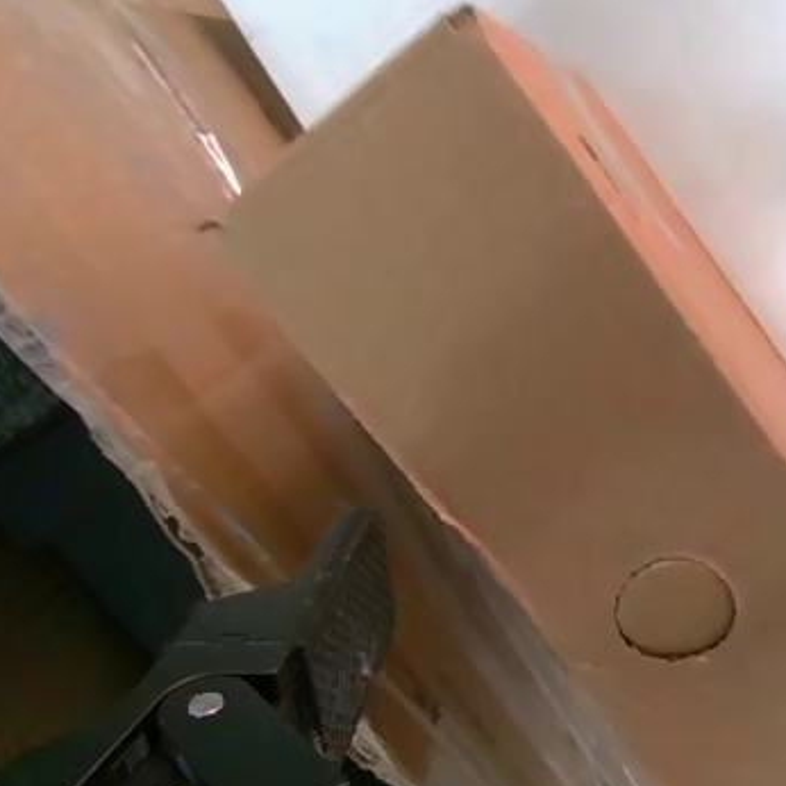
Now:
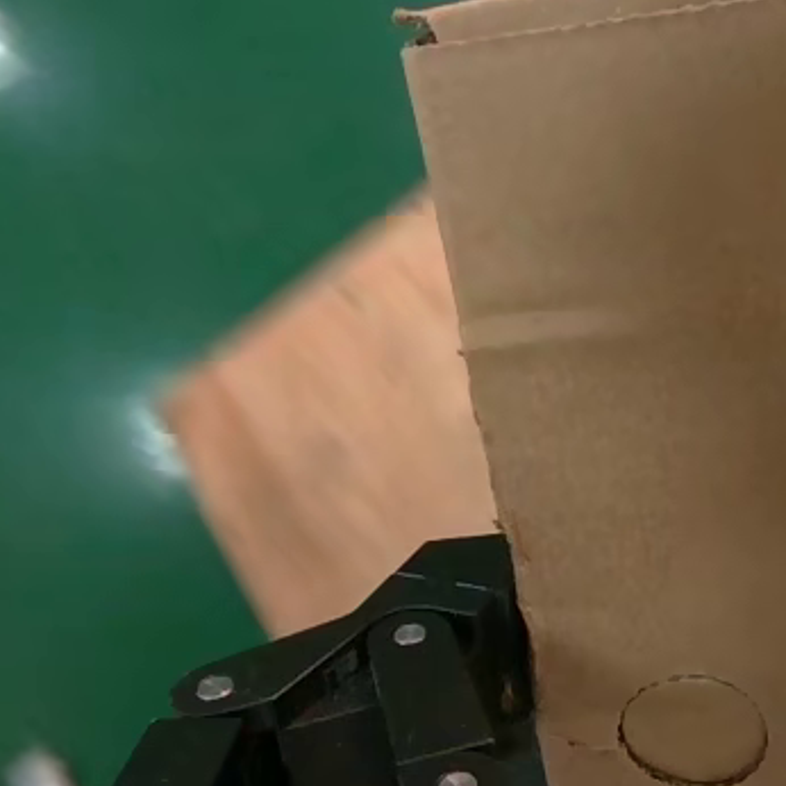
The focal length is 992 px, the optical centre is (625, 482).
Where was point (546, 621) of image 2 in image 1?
moved
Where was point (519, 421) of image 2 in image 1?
moved
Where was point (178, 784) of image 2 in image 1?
on the gripper
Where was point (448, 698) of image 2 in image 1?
on the gripper
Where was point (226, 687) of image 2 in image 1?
on the gripper
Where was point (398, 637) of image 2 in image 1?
on the gripper
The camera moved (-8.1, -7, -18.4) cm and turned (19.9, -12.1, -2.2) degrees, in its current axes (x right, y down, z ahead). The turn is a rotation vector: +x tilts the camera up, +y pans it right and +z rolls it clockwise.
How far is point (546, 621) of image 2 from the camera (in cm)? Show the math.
Same point in image 1: it moved, so can't triangulate
Depth by eye ≈ 13.7 cm
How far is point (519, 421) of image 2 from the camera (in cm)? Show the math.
Same point in image 1: it moved, so can't triangulate
Depth by eye ≈ 12.6 cm
